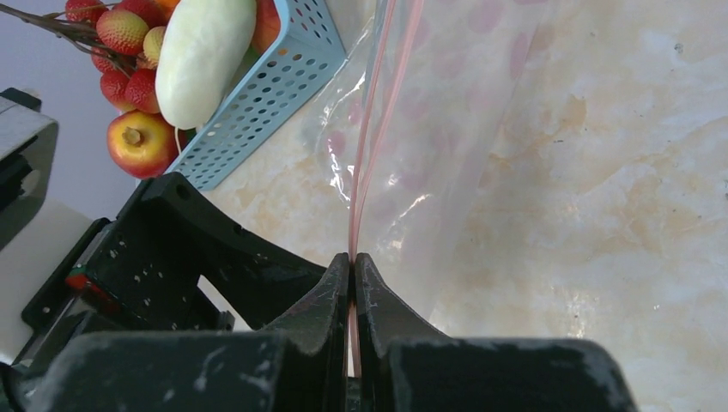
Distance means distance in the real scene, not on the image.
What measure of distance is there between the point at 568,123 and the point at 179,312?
0.797ft

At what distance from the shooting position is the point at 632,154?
0.213 m

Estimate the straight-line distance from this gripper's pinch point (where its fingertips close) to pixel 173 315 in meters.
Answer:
0.081

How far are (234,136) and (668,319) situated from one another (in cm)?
37.4

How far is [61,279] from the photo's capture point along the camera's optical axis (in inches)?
5.06

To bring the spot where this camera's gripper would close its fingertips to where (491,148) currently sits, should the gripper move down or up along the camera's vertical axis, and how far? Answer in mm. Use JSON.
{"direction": "up", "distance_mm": 63}

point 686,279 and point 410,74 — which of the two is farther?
point 410,74

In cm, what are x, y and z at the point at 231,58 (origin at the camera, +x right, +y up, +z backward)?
(-10.8, 12.2, -30.1)

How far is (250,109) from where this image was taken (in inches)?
13.65

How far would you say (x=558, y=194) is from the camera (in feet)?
0.779

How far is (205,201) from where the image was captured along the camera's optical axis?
0.174 m

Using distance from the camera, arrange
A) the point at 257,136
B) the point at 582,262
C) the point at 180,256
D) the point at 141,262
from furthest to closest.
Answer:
1. the point at 257,136
2. the point at 582,262
3. the point at 180,256
4. the point at 141,262

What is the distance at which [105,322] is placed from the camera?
12.4 cm

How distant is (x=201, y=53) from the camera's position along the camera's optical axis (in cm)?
28.6

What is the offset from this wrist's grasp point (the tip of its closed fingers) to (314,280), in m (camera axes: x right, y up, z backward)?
(-0.021, -0.015, -0.035)

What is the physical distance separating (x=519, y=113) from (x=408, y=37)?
0.109m

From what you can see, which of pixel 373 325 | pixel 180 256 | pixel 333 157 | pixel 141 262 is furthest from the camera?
pixel 333 157

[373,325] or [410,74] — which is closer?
[373,325]

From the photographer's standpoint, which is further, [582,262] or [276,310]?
[582,262]

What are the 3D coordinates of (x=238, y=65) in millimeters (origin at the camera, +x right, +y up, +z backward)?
(-107, 121, -314)

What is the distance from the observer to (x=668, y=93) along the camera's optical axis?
7.97 inches

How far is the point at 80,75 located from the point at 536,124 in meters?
0.738

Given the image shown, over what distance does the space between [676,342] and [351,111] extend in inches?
11.14

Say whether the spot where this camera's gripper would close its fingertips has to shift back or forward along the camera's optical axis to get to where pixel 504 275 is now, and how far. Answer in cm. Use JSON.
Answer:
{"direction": "forward", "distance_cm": 11.1}

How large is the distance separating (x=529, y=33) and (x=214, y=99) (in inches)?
9.75

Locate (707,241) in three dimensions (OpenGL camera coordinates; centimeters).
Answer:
(18.1, -1.7, -19.4)

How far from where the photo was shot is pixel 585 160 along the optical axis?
0.228 meters
